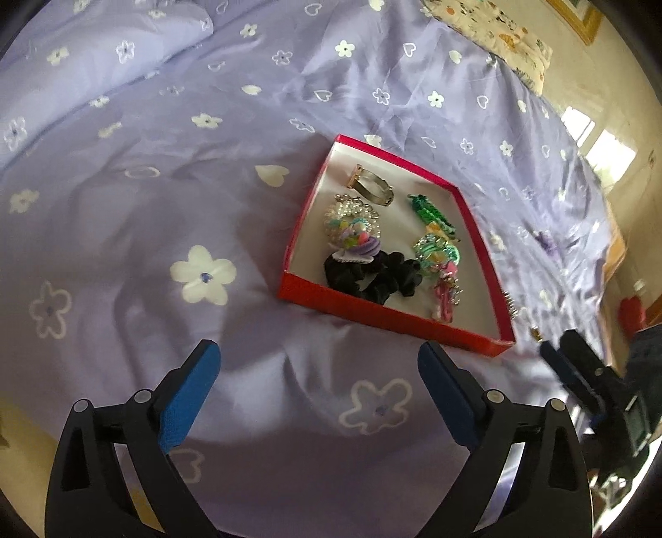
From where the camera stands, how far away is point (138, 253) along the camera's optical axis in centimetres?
14.3

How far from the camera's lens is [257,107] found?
13.12 inches

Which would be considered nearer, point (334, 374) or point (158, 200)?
point (334, 374)

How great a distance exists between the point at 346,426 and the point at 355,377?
0.029 meters

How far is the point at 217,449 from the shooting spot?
0.323 ft

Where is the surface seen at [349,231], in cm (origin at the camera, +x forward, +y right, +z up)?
(19.0, 2.3, 3.1)

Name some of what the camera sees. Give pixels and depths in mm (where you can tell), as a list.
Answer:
- patterned pillow [488, 37]
- metal bangle [372, 188]
- purple flowered bedspread [165, 206]: 173 mm
- shallow red box [393, 320]: 163 mm
- black scrunchie [372, 275]: 193 mm

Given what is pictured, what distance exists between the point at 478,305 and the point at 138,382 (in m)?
0.286

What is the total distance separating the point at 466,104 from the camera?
17.83 inches

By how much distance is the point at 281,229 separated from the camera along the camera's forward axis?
8.08 inches

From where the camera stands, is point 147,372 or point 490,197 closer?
point 147,372

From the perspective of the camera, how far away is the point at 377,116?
0.443 m

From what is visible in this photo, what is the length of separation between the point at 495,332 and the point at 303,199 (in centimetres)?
22.8

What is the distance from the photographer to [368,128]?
16.72 inches

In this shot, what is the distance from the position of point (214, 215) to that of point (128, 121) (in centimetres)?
24.0

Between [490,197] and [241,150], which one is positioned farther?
[490,197]

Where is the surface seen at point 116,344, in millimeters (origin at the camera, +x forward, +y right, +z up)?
(107, -116, -41)

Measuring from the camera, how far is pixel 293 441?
4.39 inches
